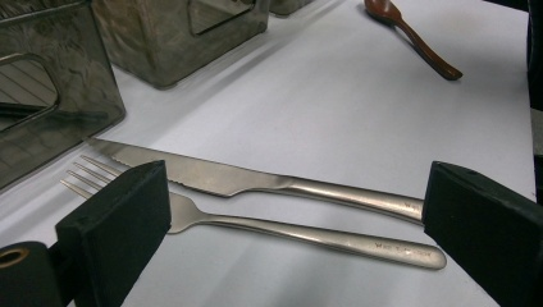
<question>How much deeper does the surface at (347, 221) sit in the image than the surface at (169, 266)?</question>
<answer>Approx. 1.0 inches.</answer>
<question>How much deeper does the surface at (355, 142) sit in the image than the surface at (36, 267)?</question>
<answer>Approx. 6.1 inches.</answer>
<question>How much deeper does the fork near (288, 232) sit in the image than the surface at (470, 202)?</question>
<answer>Approx. 3.0 inches.</answer>
